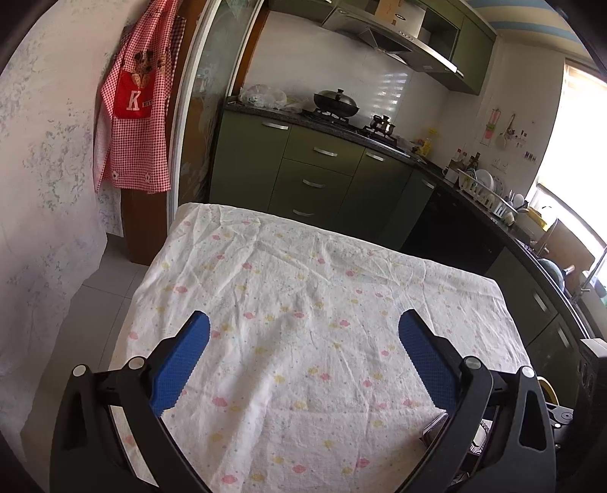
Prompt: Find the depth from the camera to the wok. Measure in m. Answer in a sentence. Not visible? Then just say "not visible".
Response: The distance between the lens and the wok is 1.24 m.

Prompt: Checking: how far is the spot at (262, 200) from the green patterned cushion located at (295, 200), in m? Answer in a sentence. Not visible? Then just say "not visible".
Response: not visible

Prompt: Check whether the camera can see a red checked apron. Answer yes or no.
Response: Yes.

